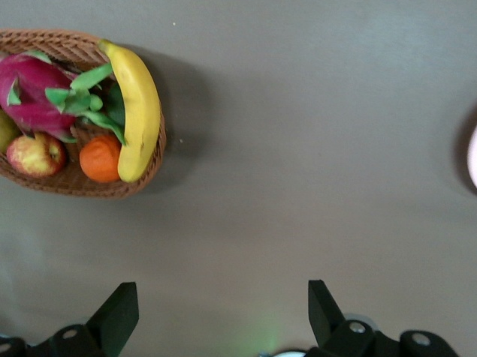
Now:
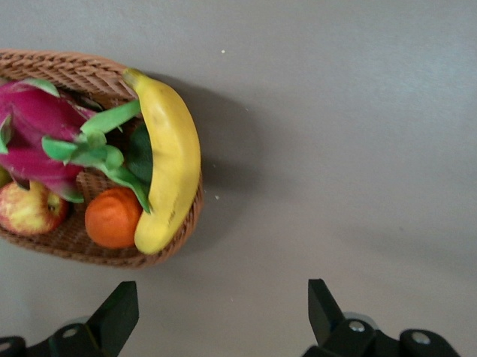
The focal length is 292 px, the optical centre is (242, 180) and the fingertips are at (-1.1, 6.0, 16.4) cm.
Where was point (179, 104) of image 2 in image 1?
[138, 63]
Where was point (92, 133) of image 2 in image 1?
[79, 88]
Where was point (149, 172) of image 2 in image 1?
[123, 116]
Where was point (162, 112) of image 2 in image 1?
[127, 69]
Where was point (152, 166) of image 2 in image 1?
[124, 110]
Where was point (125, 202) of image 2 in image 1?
[109, 144]
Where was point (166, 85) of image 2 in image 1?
[129, 51]
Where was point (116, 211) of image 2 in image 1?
[103, 150]
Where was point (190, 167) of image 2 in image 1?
[151, 108]
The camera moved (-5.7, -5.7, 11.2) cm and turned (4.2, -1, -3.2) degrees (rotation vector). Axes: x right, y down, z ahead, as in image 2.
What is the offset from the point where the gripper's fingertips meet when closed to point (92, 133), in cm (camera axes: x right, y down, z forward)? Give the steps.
In image 1: (79, 88)
Lens distortion: small
Without the rotation = (79, 88) rotated by (-4.2, 1, 3.2) degrees = (94, 103)
Disparity in y = 103 − 133 = -30 px
Pixels from centre = 103 − 180 = -77 px
Depth = (focal length × move down − pixels from centre × move ahead) ÷ disparity = (292 × (-5.7) − (-77) × 11.2) ÷ (-30) = (-1664.4 − (-862.4)) ÷ (-30) = -802 ÷ (-30) = 26.7 cm
Right of the camera ≈ -13.9 cm
Down from the camera ≈ -4.4 cm
Offset = (right, down, depth) − fingertips = (-13.9, -4.4, 26.7) − (-1.1, 6.0, 16.4) = (-12.8, -10.4, 10.3) cm
Is that point where the fingertips would close? no
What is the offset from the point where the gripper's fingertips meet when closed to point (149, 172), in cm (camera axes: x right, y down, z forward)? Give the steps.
In image 1: (123, 116)
Lens distortion: small
Without the rotation = (123, 116) rotated by (-4.2, 1, 3.2) degrees = (134, 132)
Disparity in y = 132 − 172 = -40 px
Pixels from centre = 132 − 180 = -48 px
Depth = (focal length × move down − pixels from centre × move ahead) ÷ disparity = (292 × (-5.7) − (-48) × 11.2) ÷ (-40) = (-1664.4 − (-537.6)) ÷ (-40) = -1126.8 ÷ (-40) = 28.2 cm
Right of the camera = (x − centre x) × depth ÷ focal length = (149 − 242) × 28.2 ÷ 292 = -9.0 cm
Down from the camera = (y − centre y) × depth ÷ focal length = (172 − 180) × 28.2 ÷ 292 = -0.8 cm
Offset = (right, down, depth) − fingertips = (-9.0, -0.8, 28.2) − (-1.1, 6.0, 16.4) = (-7.9, -6.8, 11.8) cm
Is that point where the fingertips would close? no
